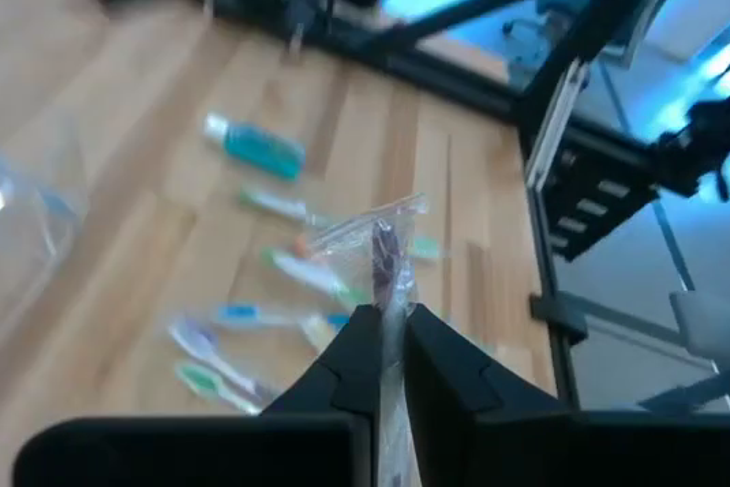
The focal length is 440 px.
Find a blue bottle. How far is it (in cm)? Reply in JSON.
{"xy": [269, 152], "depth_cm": 39.2}
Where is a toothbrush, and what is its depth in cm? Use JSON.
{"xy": [202, 379], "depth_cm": 27.7}
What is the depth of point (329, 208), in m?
0.40
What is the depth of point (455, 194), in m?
0.47
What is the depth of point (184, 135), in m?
0.39
